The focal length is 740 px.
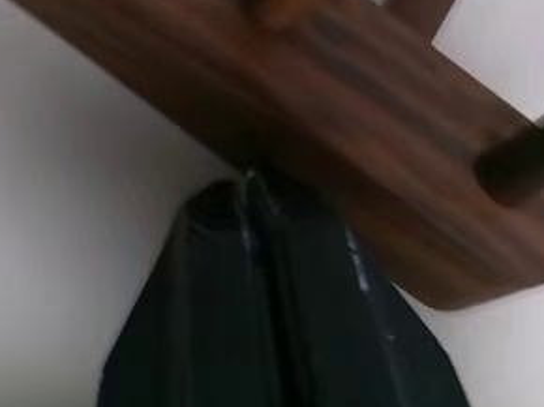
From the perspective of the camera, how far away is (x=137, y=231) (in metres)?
0.10

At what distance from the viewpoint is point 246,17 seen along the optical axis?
9.2 cm

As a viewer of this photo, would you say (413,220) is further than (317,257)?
Yes

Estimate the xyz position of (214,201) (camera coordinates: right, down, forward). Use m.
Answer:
(-0.006, 0.000, 0.082)

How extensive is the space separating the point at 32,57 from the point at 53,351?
0.04 meters

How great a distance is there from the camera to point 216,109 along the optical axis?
3.80 inches

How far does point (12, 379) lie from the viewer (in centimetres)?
8.5

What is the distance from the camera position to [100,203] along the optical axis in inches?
3.74

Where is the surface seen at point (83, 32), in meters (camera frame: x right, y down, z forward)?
(-0.025, -0.023, 0.096)

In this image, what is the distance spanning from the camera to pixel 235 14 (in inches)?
3.60

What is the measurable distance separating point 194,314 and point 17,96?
0.153ft

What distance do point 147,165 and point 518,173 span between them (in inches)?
1.83

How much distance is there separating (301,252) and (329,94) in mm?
29

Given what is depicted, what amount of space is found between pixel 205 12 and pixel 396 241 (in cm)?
3.9

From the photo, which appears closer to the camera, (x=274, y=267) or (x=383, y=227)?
(x=274, y=267)

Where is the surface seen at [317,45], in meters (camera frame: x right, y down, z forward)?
(0.006, -0.020, 0.095)

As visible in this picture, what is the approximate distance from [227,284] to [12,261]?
0.04m

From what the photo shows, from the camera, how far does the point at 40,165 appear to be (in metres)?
0.09

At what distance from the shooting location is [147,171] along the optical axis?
99mm

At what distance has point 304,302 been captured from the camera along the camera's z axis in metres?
0.07
